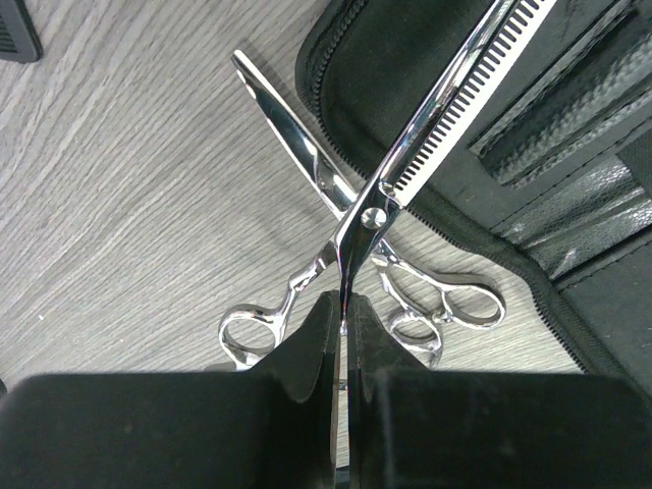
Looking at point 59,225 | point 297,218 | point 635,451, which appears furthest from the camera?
point 59,225

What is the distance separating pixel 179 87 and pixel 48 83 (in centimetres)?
4.8

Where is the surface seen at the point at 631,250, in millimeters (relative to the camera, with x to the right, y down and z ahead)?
(105, 2, 145)

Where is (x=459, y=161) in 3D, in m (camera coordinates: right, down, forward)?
(0.043, -0.027, 0.140)

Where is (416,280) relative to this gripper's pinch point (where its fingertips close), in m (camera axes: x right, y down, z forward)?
(0.034, -0.003, 0.038)

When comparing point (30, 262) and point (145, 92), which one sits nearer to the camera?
point (145, 92)

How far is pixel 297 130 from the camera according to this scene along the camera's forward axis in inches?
5.87

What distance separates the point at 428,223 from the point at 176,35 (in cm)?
10.1

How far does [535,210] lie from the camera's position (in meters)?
0.147

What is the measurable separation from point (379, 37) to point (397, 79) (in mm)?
13

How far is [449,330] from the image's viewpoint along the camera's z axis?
8.05 inches

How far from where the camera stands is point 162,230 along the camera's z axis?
0.193m

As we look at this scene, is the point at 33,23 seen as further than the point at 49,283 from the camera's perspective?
No

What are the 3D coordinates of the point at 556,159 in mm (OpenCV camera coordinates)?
(72, -26, 133)

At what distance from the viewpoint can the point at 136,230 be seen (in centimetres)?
19.6

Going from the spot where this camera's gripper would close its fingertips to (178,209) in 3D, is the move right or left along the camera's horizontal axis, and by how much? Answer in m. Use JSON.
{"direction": "left", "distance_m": 0.065}

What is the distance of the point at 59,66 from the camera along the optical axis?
151 millimetres

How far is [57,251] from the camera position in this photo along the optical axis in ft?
0.702

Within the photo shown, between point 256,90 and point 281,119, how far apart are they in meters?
0.012

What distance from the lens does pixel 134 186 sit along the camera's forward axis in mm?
180

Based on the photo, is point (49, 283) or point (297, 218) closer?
point (297, 218)

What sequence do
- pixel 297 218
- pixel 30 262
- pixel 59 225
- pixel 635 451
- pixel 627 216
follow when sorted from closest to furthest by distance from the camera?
pixel 635 451
pixel 627 216
pixel 297 218
pixel 59 225
pixel 30 262

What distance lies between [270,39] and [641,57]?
10.1cm

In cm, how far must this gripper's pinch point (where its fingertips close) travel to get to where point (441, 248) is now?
5.1

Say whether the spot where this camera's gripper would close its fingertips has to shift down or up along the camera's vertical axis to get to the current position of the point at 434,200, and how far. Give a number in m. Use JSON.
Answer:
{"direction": "up", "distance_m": 0.034}

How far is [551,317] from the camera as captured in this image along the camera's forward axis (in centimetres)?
16.0

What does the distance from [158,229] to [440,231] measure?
0.119m
